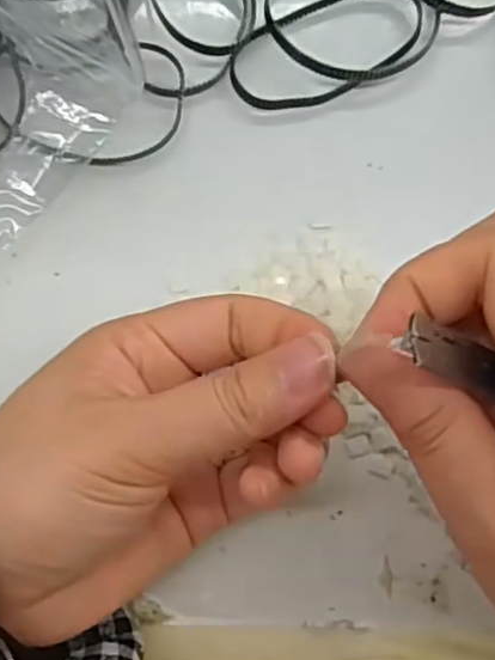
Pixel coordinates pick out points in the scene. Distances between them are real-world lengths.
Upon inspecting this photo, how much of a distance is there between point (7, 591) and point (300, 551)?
0.331ft

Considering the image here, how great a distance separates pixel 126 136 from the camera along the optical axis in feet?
0.856

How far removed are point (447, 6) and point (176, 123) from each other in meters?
0.113

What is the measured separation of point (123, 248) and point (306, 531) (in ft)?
0.381

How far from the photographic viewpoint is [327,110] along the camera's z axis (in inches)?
11.21

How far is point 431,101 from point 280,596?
0.611ft

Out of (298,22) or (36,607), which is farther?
(298,22)

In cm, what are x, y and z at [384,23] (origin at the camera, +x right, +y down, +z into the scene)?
(5.0, -11.1, 29.1)

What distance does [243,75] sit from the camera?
282 millimetres

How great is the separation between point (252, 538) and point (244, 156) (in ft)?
0.447

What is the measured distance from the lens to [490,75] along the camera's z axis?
0.290m

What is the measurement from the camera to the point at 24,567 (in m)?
0.174

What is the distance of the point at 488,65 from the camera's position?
291 mm

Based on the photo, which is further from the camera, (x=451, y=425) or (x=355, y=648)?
(x=355, y=648)

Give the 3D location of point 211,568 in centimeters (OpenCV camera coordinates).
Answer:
(-1.2, 7.9, 23.7)

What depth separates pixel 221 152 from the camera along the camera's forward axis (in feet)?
0.906

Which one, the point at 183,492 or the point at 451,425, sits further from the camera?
the point at 183,492

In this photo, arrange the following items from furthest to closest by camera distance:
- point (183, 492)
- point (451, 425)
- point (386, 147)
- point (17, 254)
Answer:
point (386, 147) → point (17, 254) → point (183, 492) → point (451, 425)

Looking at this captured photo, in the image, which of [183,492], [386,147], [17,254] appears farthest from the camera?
[386,147]

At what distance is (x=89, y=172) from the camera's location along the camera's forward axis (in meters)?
0.260

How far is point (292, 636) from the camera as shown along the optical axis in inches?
9.03

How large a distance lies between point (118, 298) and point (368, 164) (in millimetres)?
102

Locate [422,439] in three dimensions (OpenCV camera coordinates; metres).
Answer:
(0.040, 0.026, 0.172)
